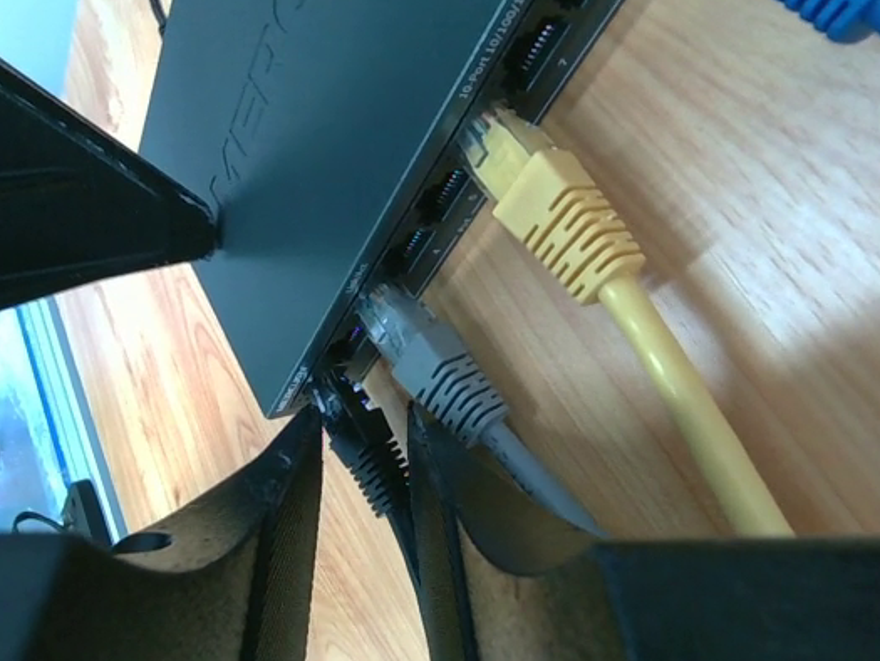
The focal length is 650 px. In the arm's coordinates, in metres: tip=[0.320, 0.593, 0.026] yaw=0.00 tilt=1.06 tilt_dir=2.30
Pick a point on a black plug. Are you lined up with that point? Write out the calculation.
Black plug: at (371, 467)
Going straight down, the gripper lands at: (366, 416)
Gap right in the picture ≈ 0.010 m
Gap up in the picture ≈ -0.008 m
Picture right, in the arm's axes = (cos(yaw), sin(yaw)) = (cos(0.00), sin(0.00)) = (1.000, 0.000)
Picture up, in the arm's axes = (-sin(yaw), cos(yaw)) = (0.000, 1.000)
Move = gap right · picture right + gap up · picture up = 0.010 · (1.000, 0.000) + (-0.008) · (0.000, 1.000) = (0.010, -0.008) m
Goal = tip + move = (0.320, 0.593) + (0.010, -0.008) = (0.330, 0.585) m
Length of the move = √(0.010² + (-0.008)²) = 0.013 m
Lined up (within 0.02 m)? 0.013 < 0.02, so yes
